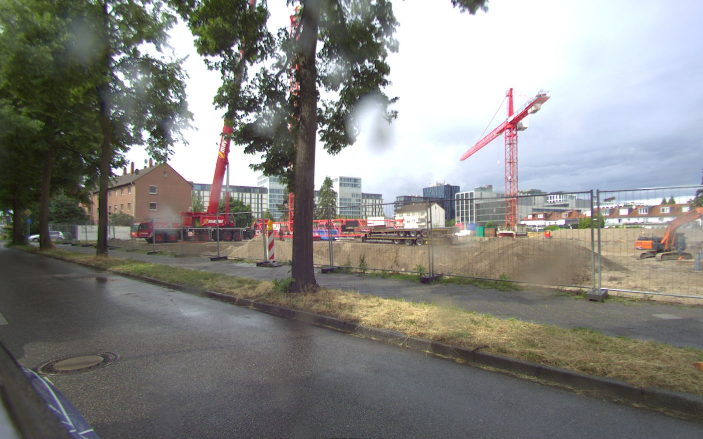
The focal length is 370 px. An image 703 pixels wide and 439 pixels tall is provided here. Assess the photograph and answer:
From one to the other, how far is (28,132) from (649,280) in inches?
1611

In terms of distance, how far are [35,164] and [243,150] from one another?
28394 millimetres

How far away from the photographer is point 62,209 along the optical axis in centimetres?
5666

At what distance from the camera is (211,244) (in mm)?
43494

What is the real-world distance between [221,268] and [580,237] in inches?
3170

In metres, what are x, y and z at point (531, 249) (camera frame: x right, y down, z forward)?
(14.88, 2.45, 29.28)

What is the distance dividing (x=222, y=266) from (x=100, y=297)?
5469 millimetres

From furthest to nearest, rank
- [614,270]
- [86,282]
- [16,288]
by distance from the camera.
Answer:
1. [614,270]
2. [86,282]
3. [16,288]

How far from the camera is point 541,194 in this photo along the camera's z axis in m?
7.15

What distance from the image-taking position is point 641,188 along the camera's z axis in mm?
6263

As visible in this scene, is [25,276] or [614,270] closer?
[25,276]

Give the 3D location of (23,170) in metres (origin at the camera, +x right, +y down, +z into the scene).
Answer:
(-29.06, -4.19, 32.89)

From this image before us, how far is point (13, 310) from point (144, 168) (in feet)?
245

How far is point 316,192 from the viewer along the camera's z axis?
24.3 feet

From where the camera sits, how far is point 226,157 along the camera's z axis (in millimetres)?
51740

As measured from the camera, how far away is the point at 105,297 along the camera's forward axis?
8.18 meters

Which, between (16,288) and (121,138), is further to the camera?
(121,138)

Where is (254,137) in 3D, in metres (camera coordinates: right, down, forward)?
(-2.23, -1.92, 8.94)

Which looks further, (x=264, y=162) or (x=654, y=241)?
(x=654, y=241)

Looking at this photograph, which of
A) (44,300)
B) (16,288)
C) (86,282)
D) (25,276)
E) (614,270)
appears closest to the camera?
(44,300)

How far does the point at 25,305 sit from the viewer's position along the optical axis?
23.6ft

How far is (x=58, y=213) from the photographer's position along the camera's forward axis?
55.9 m

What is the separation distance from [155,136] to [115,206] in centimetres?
5589
